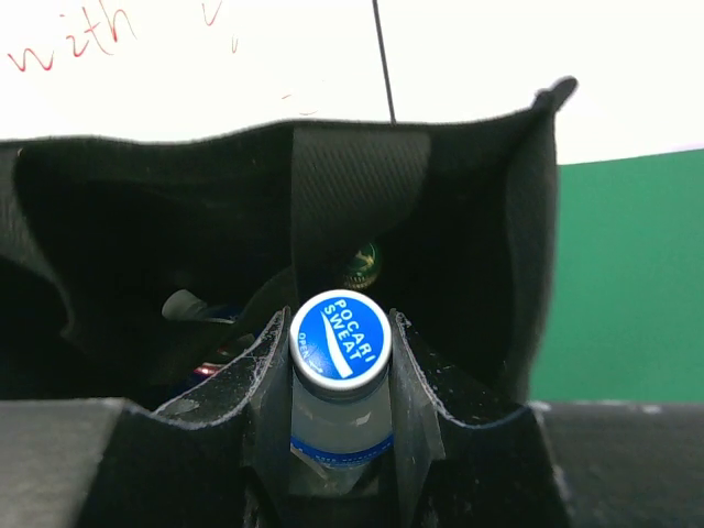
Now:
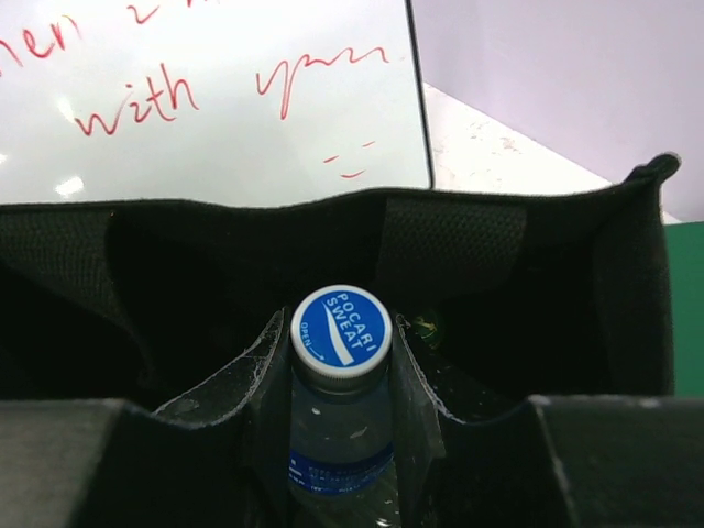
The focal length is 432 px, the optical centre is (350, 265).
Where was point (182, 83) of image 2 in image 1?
[120, 12]
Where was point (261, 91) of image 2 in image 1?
[208, 22]
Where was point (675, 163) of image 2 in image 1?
[575, 90]
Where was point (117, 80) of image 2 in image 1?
[50, 11]
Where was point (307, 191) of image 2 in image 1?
hidden
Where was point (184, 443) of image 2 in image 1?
on the gripper
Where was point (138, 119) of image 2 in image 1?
[76, 53]
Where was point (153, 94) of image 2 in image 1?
[90, 25]
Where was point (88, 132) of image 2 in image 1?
[23, 68]
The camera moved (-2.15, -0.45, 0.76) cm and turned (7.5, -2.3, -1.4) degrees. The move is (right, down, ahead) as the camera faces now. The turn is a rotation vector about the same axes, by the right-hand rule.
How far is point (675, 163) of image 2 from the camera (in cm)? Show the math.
Match in image 1: (575, 90)
Lens distortion: small
Without the rotation = (575, 90) rotated by (-7.5, 2.3, 1.4) degrees = (591, 155)
Disparity in x = 591 − 675 = -84 px
Pixels from centre = 591 − 350 = 241 px
Depth = (focal length × move right − pixels from centre × move ahead) / disparity = (432 × (-2.15) − 241 × 0.76) / (-84) = (-928.8 − 183.16) / (-84) = -1111.96 / (-84) = 13.2 cm
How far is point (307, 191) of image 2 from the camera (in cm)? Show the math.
Match in image 1: hidden, so can't triangulate
Depth by eye ≈ 41.5 cm
